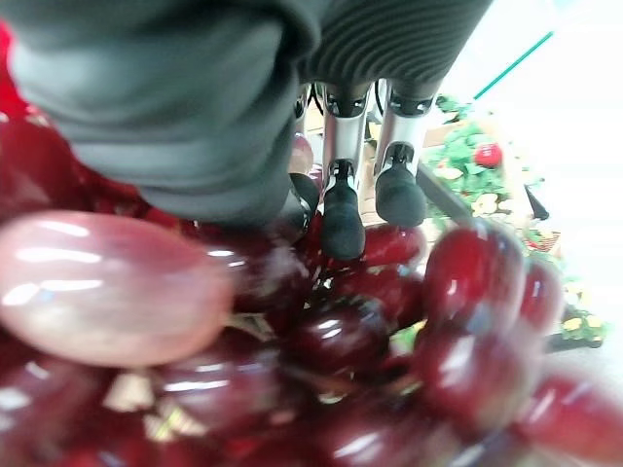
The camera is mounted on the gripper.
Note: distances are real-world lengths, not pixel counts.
(1) How far apart, point to point, are pixel (20, 347) and pixel (532, 438)?
Solution: 12.5 centimeters
(2) If I'm looking through this camera, how far away is pixel (442, 442)?
Solution: 7.8 centimeters
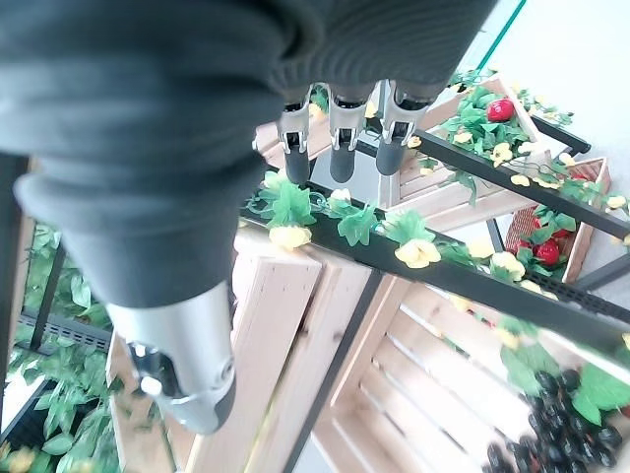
(3) How far apart, point to point, are pixel (388, 138) and pixel (569, 237)?
Solution: 123.9 centimeters
(4) If I'm looking through this camera, how far away is pixel (569, 237)?
Solution: 106.1 centimeters
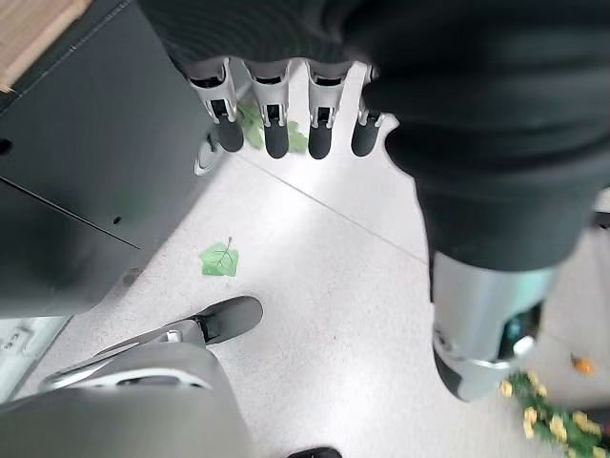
(5) How far apart, point to point, are pixel (13, 284) and pixel (405, 376)?
Solution: 63.4 centimeters
(6) If I'm looking through this camera, how far away is pixel (405, 376)?
Solution: 62.1 centimeters
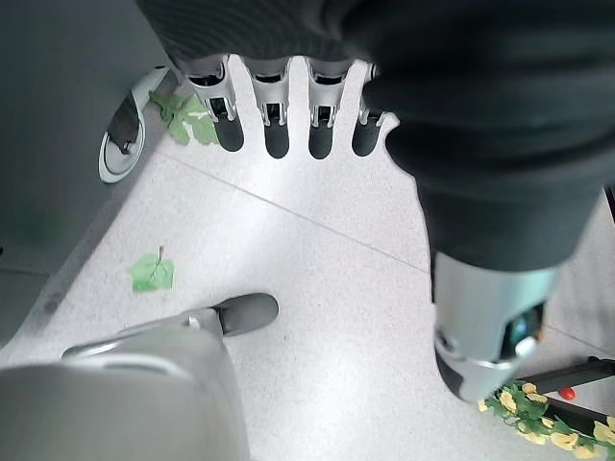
(7) How far apart, point to point, are pixel (325, 168) and pixel (518, 418)?
Solution: 64.2 centimeters
(8) If I'm looking through this camera, how far away is pixel (272, 25)?
Solution: 6.5 centimeters
